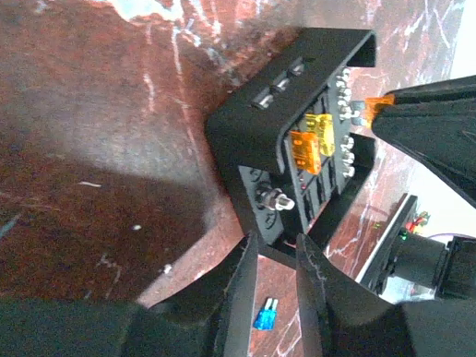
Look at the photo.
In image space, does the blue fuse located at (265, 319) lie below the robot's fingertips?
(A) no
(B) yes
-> B
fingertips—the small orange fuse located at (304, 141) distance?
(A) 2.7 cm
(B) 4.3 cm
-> B
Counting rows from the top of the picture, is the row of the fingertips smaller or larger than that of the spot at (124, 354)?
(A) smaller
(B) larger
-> A
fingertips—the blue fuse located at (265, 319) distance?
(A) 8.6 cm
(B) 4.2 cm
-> A
